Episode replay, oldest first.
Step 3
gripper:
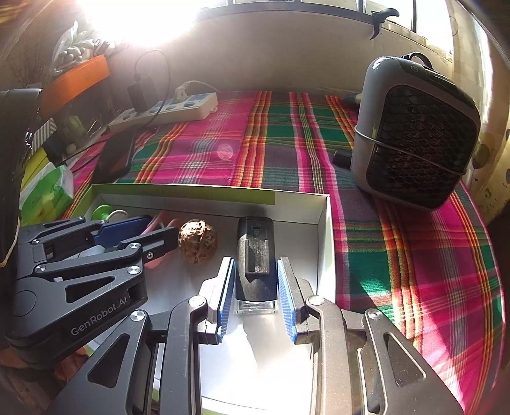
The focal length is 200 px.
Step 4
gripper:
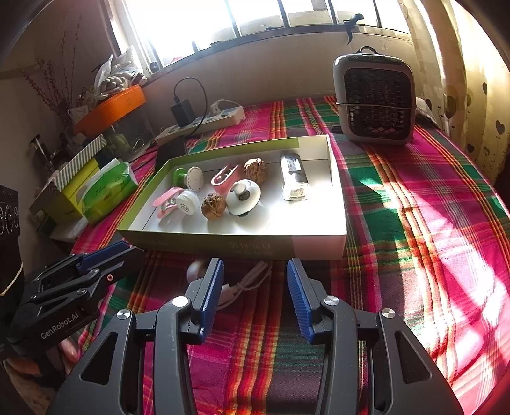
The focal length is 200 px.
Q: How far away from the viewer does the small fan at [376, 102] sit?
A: 188mm
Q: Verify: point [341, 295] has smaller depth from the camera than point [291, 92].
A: yep
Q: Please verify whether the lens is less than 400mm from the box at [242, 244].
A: yep
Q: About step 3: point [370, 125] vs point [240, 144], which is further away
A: point [240, 144]
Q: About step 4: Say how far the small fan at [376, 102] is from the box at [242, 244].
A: 242mm
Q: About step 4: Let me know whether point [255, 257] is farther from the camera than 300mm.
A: nope
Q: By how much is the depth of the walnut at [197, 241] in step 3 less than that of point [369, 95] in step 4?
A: 60mm
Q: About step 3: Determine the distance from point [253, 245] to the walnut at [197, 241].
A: 37mm
